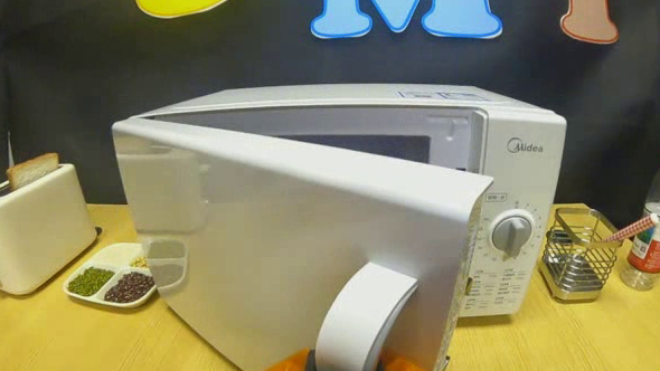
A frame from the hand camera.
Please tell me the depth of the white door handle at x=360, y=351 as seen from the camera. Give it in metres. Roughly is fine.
Close to 0.11 metres.
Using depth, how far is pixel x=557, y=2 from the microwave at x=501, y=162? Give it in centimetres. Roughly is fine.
54 centimetres or so.
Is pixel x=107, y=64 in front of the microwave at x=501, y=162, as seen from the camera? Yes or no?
no
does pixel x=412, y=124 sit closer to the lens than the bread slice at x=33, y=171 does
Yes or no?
yes
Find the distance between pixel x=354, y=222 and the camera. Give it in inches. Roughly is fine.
5 inches.
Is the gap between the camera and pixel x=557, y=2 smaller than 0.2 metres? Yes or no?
no
